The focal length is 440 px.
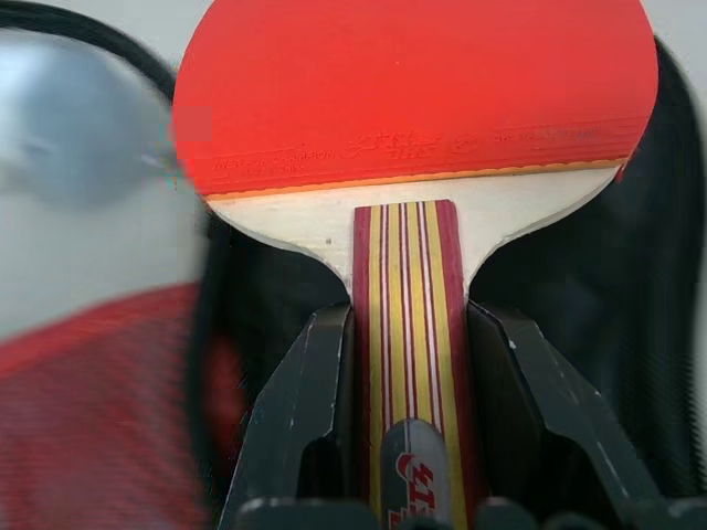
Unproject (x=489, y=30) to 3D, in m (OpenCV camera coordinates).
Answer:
(0.036, -0.059, 0.109)

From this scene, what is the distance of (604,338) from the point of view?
0.124 meters

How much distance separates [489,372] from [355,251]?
0.040 meters

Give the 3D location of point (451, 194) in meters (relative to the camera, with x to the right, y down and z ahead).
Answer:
(0.025, -0.017, 0.104)

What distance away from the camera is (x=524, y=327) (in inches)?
2.86

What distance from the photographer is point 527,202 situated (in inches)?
3.97

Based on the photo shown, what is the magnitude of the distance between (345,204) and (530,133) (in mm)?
48

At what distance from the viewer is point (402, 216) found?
10.1 centimetres

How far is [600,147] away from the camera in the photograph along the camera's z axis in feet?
0.336

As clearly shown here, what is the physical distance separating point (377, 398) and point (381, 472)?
1.2 centimetres

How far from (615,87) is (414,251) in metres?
0.065

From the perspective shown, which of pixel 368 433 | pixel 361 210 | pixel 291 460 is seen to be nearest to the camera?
pixel 291 460

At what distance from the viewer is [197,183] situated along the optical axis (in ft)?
0.374

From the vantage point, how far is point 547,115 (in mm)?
105

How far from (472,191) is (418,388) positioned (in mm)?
49

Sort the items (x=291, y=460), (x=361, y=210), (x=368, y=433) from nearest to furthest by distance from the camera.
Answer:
(x=291, y=460) < (x=368, y=433) < (x=361, y=210)

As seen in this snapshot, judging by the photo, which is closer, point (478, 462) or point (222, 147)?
point (478, 462)

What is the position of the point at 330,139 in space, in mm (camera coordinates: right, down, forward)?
(-4, -32, 112)

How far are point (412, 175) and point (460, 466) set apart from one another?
0.066 metres

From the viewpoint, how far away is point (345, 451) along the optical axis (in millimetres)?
64

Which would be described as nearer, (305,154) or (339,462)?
(339,462)

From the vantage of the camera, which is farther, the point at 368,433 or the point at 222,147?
the point at 222,147

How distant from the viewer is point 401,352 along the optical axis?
83 millimetres
